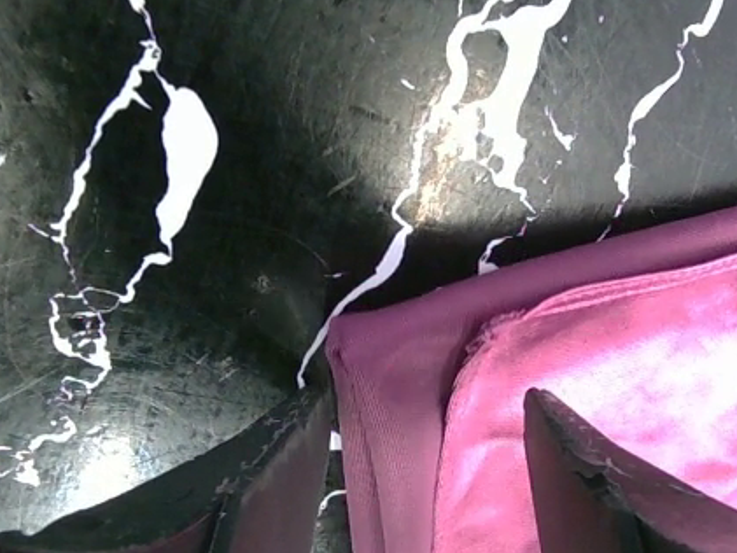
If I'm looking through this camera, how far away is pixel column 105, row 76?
About 10.4 centimeters from the camera.
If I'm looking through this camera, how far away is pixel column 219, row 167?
About 11.7 centimeters from the camera.
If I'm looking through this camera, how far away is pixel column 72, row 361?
About 12.7 centimeters from the camera.
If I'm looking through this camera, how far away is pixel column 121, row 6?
About 10.0 centimeters from the camera.
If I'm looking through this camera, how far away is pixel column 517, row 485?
About 18.7 centimeters from the camera.
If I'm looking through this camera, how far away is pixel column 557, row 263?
About 15.0 centimeters from the camera.
